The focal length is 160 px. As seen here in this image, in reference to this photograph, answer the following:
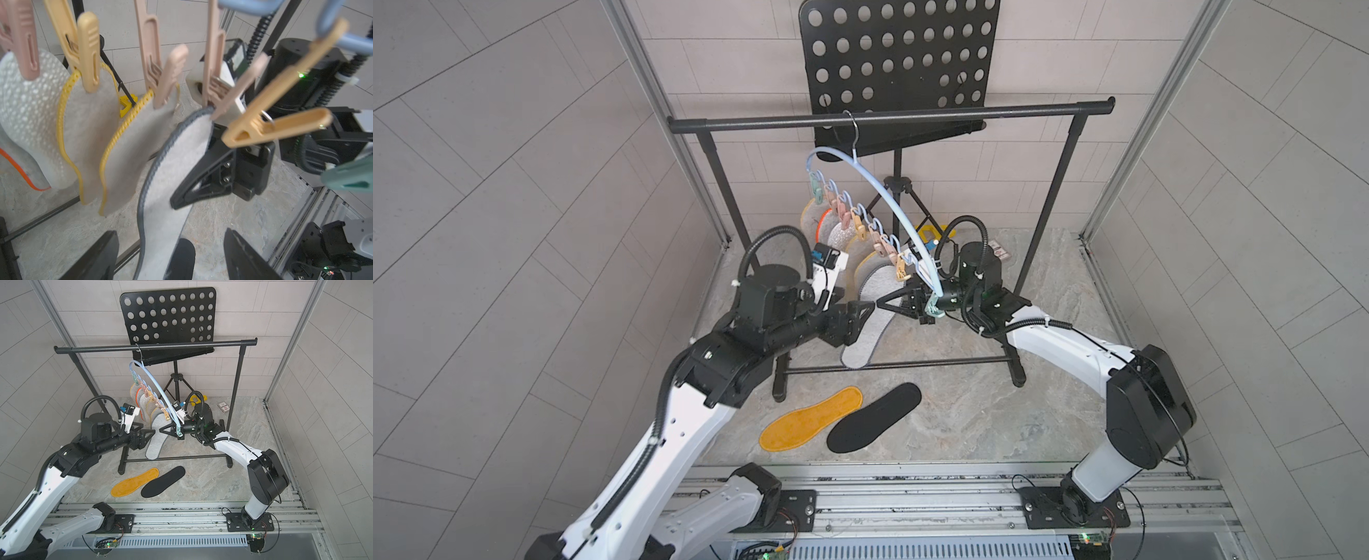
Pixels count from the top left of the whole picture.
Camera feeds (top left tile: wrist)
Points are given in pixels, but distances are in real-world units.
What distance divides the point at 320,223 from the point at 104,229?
0.701 meters

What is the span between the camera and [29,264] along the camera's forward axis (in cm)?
28.0

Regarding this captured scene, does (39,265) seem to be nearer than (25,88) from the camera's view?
No

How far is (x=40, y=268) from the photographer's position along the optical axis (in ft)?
0.925

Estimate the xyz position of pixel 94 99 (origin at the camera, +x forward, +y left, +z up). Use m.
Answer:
(0.150, 0.093, 0.038)

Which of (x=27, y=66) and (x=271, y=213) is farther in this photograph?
(x=271, y=213)

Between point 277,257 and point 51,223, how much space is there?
1.976 ft

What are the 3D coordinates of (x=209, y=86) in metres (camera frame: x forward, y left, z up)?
(0.113, -0.015, 0.035)

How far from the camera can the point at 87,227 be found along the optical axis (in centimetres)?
35.0

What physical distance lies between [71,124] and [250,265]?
0.172 metres

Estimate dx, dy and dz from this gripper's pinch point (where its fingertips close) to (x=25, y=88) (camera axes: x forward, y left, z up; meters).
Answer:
(0.022, 0.120, 0.093)

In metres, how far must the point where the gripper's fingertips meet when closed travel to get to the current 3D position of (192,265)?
0.358

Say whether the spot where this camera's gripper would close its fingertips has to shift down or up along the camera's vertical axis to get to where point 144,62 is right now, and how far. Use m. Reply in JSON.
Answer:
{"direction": "up", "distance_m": 0.110}

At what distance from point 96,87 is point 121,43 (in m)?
0.495

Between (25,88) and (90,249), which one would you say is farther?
(25,88)

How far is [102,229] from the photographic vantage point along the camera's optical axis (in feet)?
1.172

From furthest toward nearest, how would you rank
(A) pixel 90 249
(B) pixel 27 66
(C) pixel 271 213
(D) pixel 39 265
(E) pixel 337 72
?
(C) pixel 271 213
(D) pixel 39 265
(E) pixel 337 72
(B) pixel 27 66
(A) pixel 90 249

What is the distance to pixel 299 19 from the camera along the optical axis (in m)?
0.615

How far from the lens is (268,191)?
1.948 feet

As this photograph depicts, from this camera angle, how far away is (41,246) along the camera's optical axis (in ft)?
0.991

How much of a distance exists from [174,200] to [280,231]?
533mm

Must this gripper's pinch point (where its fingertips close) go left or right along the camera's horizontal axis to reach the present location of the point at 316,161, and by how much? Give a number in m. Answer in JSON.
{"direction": "right", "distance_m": 0.179}

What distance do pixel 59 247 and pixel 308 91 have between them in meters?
0.517

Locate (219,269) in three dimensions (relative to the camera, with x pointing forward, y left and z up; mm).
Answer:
(387, -80, -305)

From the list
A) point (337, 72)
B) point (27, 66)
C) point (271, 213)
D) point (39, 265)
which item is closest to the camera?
point (27, 66)

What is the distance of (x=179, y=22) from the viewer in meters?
0.641

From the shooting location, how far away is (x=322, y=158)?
0.221 metres
